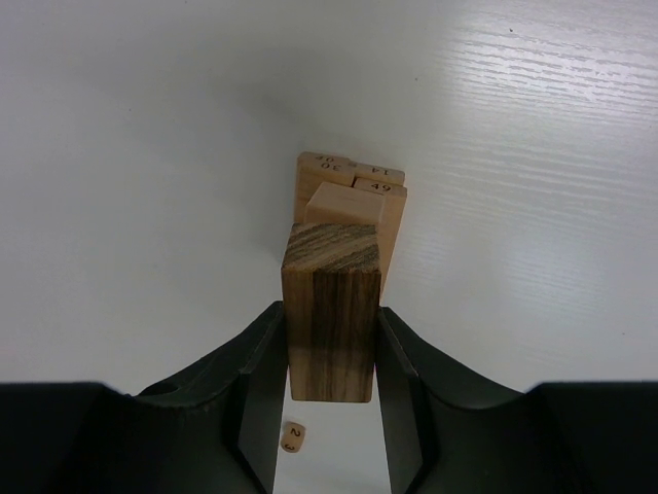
the dark-grained rectangular wooden block near (x=330, y=270) longest dimension - 6.3cm
the dark-grained rectangular wooden block near (x=330, y=270) aperture needed - 2.8cm
the dark-grained rectangular wooden block near (x=330, y=270) camera range - 11.9cm
